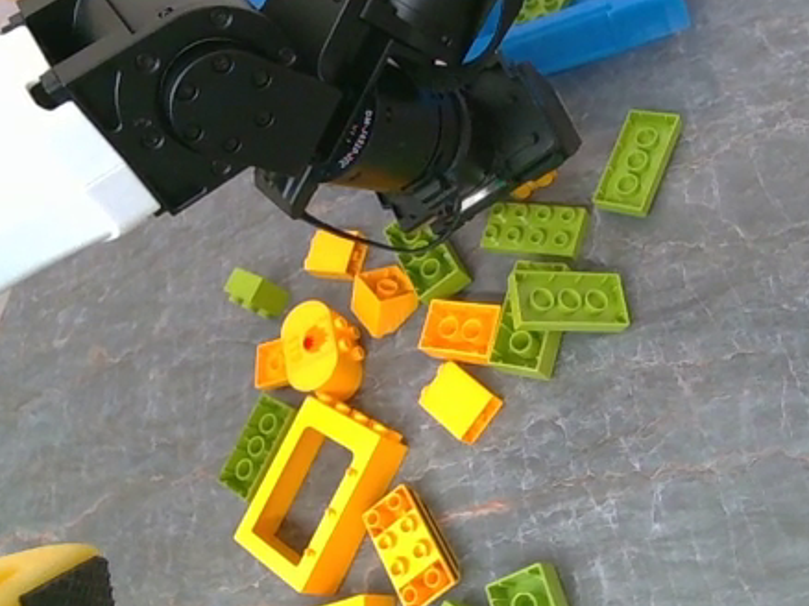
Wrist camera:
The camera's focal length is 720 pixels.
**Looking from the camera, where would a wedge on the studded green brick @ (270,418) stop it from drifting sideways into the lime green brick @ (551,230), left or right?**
right

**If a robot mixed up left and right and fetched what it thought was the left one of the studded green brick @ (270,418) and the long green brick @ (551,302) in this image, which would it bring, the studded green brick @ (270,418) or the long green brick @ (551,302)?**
the long green brick

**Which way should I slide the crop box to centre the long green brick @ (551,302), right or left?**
right

